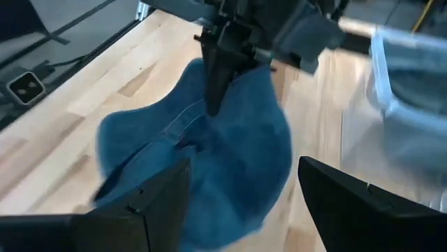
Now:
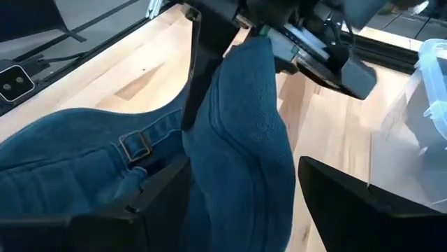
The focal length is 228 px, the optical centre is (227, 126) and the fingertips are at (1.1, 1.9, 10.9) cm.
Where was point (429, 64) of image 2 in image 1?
[377, 54]
